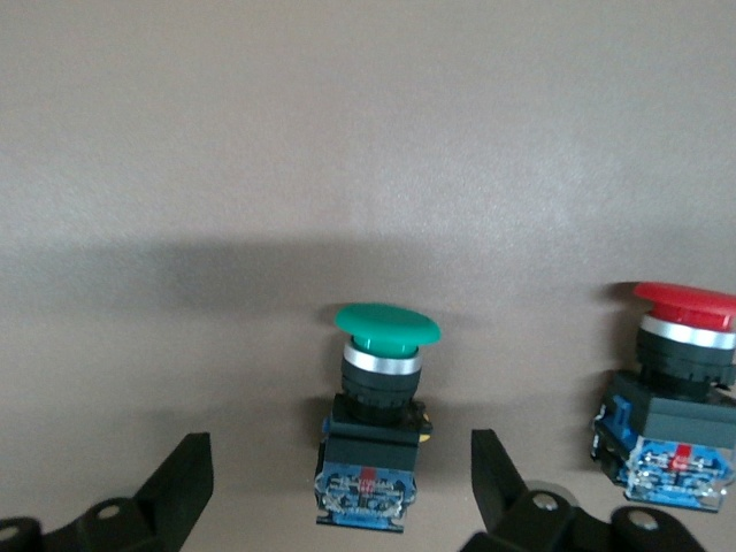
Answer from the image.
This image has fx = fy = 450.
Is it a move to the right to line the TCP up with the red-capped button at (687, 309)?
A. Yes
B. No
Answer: A.
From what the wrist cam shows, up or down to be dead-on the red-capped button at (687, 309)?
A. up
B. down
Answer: A.
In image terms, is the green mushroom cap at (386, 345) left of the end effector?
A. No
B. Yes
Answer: A.
